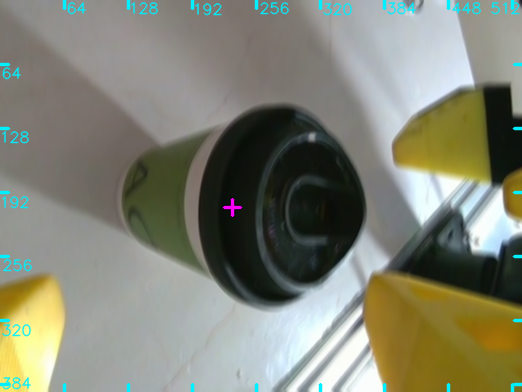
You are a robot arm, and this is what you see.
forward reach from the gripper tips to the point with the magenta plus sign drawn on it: 64 mm
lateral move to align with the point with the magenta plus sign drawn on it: 8 mm right
